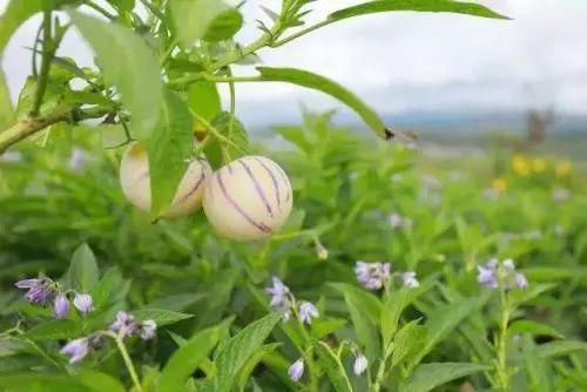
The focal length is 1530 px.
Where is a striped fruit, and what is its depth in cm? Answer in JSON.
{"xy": [142, 183], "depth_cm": 134.4}
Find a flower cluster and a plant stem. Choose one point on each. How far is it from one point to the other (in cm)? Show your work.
Flower cluster: at (116, 326), depth ≈ 127.8 cm
Plant stem: at (45, 62), depth ≈ 119.1 cm
Gap across the image ≈ 21.7 cm
Depth gap = 127.8 − 119.1 = 8.7 cm
Total distance = √(gap across the image² + depth gap²) = √(21.7² + 8.7²) = 23.4 cm
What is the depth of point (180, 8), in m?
1.103
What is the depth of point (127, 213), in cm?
232.3
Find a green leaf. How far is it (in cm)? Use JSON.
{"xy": [326, 89], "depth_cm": 123.0}
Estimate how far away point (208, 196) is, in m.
1.339
